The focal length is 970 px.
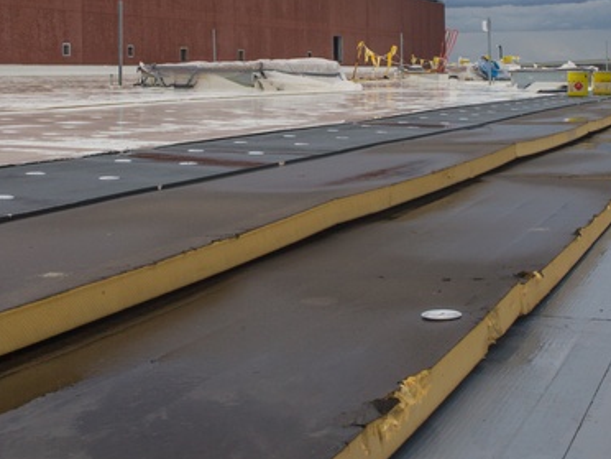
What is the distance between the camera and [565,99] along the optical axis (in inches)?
829

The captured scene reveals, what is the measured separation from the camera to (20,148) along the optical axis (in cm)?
854

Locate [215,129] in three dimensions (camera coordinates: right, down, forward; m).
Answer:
(-1.05, -1.20, 11.63)

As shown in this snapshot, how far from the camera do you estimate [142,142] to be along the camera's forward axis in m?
9.49

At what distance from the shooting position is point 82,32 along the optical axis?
40.2 m

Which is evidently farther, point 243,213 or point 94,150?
point 94,150

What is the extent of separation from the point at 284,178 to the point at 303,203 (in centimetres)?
121

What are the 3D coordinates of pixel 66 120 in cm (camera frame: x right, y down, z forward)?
(-313, -144, 1302)

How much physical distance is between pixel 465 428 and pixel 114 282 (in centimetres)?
124

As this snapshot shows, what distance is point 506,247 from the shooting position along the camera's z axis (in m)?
4.26

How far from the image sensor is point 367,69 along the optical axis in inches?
1752

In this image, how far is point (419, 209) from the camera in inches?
217

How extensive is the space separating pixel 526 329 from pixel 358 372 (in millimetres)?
1094

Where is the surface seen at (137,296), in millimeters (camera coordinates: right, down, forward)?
(-554, 220, 3300)

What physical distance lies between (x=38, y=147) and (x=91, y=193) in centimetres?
378

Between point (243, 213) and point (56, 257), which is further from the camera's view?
point (243, 213)

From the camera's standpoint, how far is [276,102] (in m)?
20.8

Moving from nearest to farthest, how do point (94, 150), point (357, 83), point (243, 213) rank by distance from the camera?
1. point (243, 213)
2. point (94, 150)
3. point (357, 83)

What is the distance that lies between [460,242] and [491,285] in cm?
95

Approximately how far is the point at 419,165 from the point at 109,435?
4.75 m

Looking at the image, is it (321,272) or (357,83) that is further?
(357,83)

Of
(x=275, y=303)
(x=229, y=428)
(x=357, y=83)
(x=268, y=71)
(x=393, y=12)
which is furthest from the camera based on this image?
(x=393, y=12)

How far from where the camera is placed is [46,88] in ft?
96.4
